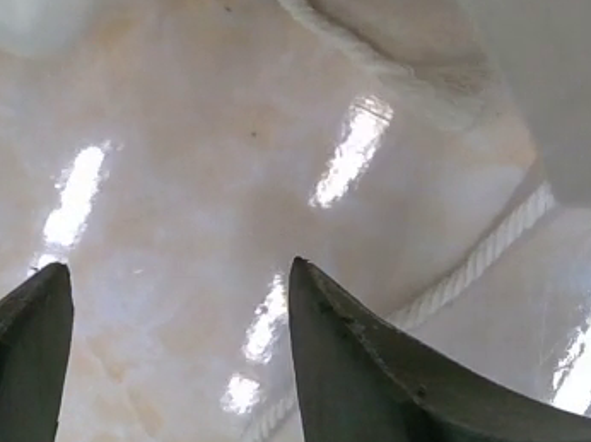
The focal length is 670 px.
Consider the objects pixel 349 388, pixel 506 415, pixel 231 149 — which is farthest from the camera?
pixel 231 149

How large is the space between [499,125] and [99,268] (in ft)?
0.466

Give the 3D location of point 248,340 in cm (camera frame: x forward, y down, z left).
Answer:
(22.7, 4.0, 1.6)

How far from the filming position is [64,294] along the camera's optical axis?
0.134m

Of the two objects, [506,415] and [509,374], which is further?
[509,374]

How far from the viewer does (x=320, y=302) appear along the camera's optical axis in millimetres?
126

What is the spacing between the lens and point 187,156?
226 mm

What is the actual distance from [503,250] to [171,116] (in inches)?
4.46

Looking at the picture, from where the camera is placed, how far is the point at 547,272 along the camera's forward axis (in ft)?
0.672

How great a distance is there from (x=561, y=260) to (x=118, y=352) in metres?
0.148

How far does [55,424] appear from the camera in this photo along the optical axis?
0.130 m

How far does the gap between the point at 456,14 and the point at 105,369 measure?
0.169 m

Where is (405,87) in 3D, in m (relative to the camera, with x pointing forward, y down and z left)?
(0.208, -0.041, -0.033)

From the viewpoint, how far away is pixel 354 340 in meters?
0.105

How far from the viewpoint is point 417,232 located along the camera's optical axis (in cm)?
21.2

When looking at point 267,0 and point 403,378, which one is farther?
point 267,0

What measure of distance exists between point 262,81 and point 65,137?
77 millimetres

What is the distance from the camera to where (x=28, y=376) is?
104 millimetres

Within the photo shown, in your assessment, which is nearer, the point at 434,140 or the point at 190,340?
the point at 434,140

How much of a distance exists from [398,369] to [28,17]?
7.4cm

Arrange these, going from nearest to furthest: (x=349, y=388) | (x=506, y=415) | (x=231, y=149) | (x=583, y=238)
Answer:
(x=506, y=415) → (x=349, y=388) → (x=583, y=238) → (x=231, y=149)

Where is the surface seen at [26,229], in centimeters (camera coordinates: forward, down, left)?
(24.4, 0.3, 10.2)

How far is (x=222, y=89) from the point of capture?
8.71 inches
